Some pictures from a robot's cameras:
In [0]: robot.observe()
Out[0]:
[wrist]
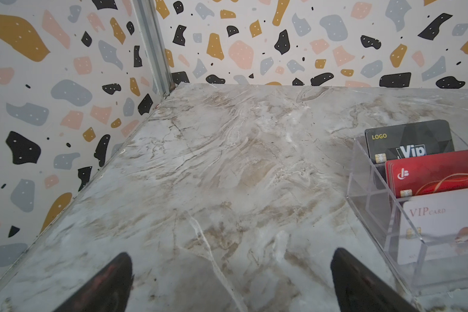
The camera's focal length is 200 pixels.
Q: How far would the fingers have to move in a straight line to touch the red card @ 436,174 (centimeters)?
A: 20.8 centimeters
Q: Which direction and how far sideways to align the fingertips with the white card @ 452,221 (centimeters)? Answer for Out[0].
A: 18.3 centimeters to the right
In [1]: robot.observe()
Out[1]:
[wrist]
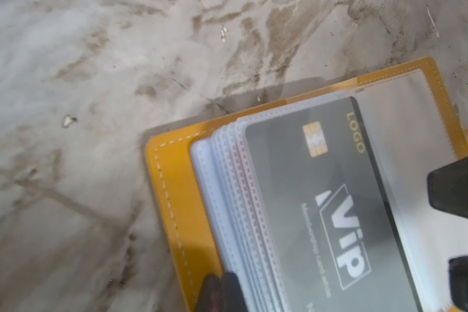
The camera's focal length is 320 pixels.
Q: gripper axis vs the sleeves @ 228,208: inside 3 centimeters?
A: yes
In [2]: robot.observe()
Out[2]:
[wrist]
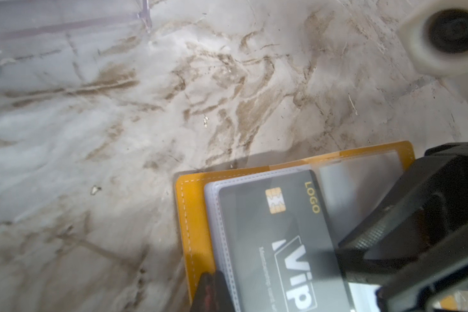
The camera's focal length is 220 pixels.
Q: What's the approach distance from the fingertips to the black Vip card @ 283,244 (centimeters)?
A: 1.2 centimeters
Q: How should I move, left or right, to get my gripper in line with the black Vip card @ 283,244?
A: right
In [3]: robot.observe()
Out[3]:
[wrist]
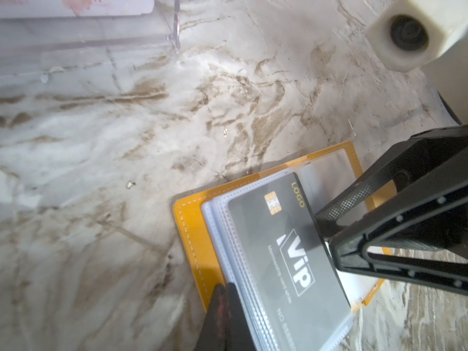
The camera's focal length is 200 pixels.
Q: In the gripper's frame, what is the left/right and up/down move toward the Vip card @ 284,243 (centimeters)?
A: 3.4 centimeters to the right and 1.2 centimeters up
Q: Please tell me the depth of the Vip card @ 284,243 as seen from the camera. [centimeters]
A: 10.9 centimeters
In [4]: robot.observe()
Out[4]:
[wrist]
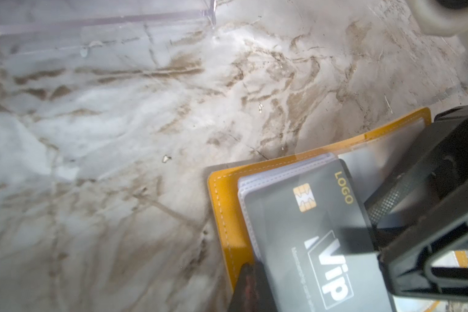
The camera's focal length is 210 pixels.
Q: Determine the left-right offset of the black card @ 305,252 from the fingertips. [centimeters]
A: 2.5 centimeters to the right
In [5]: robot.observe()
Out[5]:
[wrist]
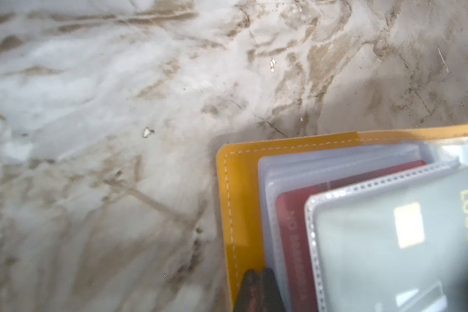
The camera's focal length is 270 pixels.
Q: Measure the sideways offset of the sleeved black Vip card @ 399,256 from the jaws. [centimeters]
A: 4.1 centimeters to the right
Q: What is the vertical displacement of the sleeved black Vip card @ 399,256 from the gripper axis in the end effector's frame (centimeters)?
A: 2.4 centimeters up
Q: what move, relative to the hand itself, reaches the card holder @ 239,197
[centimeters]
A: 0.6 centimeters to the left, 2.3 centimeters up and 1.8 centimeters forward
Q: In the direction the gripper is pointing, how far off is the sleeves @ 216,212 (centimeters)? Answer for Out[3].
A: 2.1 centimeters
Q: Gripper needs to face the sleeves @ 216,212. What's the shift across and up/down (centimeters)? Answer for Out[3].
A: 0.3 centimeters to the left and 3.2 centimeters up
